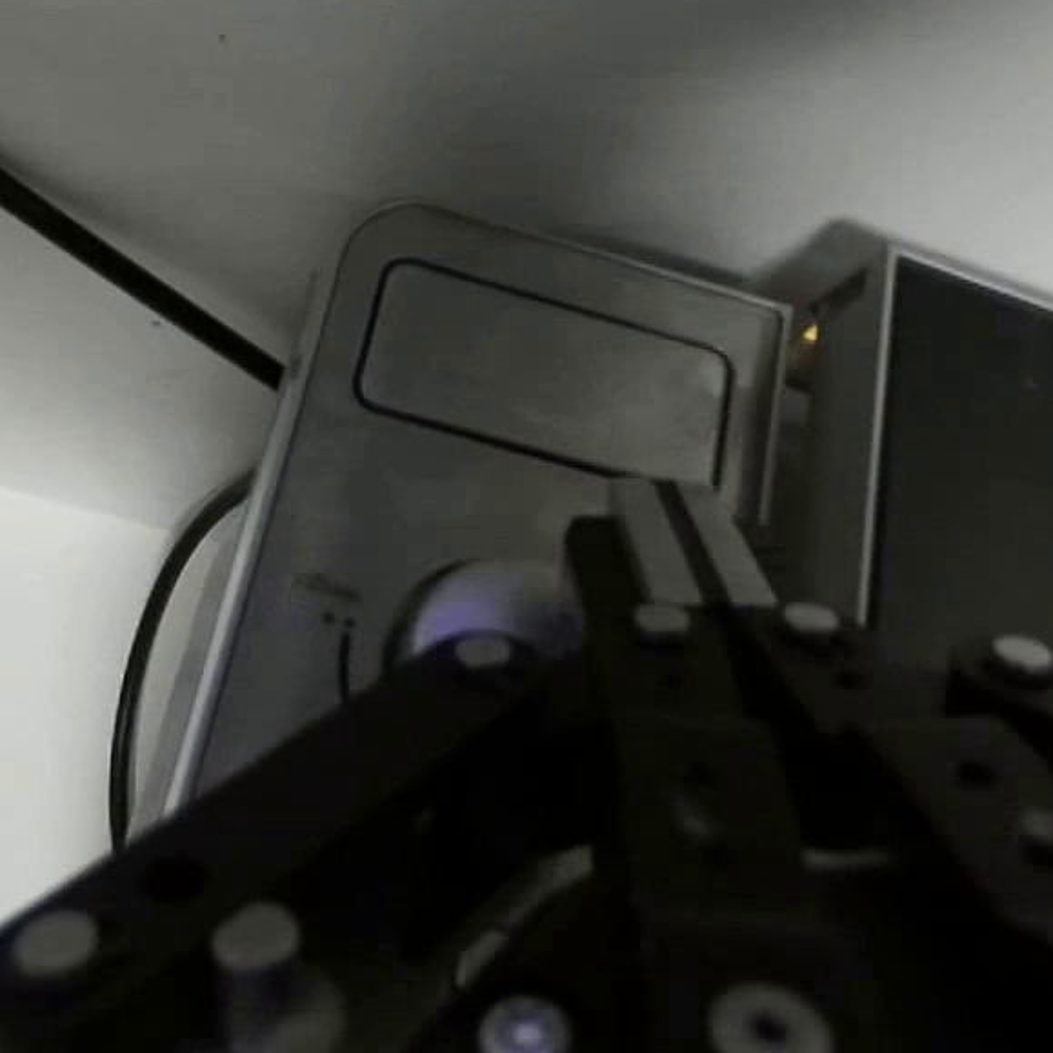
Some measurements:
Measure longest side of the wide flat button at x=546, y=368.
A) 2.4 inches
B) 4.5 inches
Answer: A) 2.4 inches
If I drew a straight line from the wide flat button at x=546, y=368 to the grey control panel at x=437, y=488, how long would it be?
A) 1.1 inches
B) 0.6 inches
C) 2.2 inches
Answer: A) 1.1 inches
